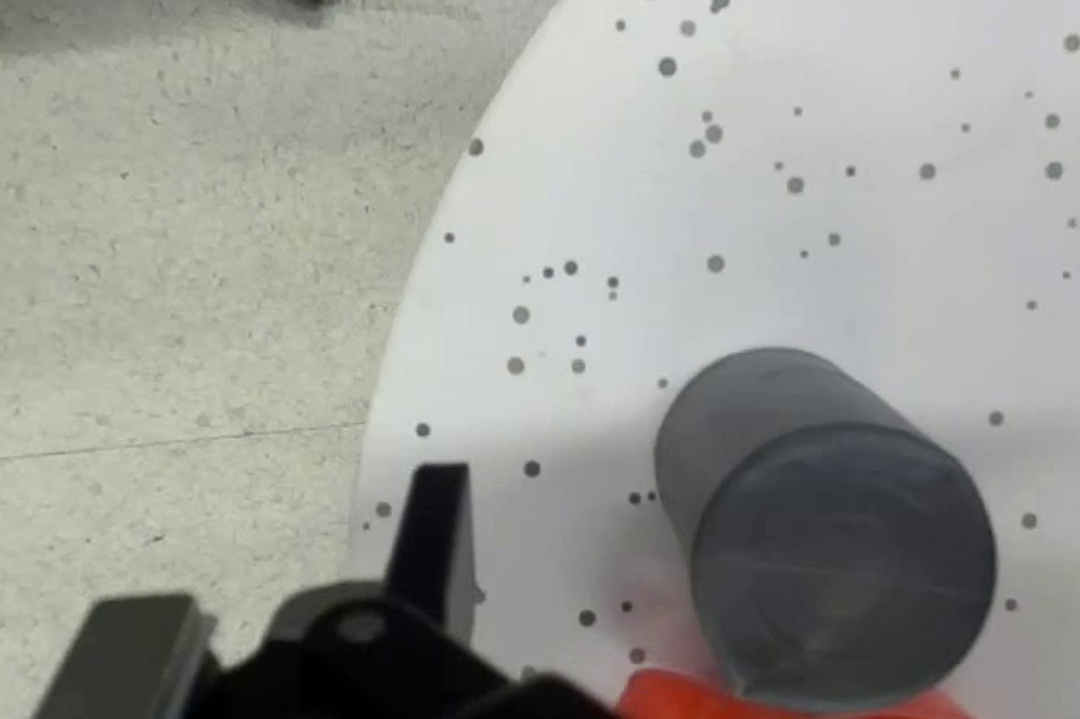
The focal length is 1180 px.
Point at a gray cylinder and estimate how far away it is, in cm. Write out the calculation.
Location: (830, 523)
Endpoints: (691, 566), (971, 480)
Size in pixels = √((971 - 691)² + (566 - 480)²) = 293 px
Actual size ≈ 3.8 cm
Distance = focal length × actual size / size in pixels = 1180 × 3.8 / 293 = 15.3 cm
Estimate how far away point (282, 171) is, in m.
0.752
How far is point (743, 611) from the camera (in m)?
0.156
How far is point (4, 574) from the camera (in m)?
0.796
